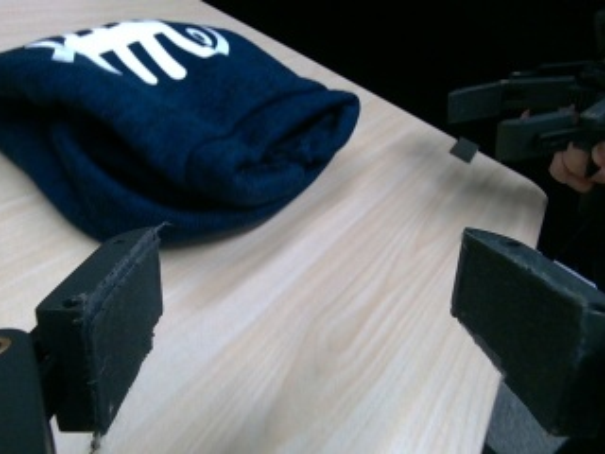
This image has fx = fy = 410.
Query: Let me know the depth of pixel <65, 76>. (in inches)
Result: 6.8 inches
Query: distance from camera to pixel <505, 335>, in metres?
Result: 0.084 metres
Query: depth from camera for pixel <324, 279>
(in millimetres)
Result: 216 millimetres
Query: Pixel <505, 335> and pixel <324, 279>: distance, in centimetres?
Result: 13.5 centimetres
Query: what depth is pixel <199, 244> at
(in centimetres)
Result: 20.5 centimetres
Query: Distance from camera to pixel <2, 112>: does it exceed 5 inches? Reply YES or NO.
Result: YES
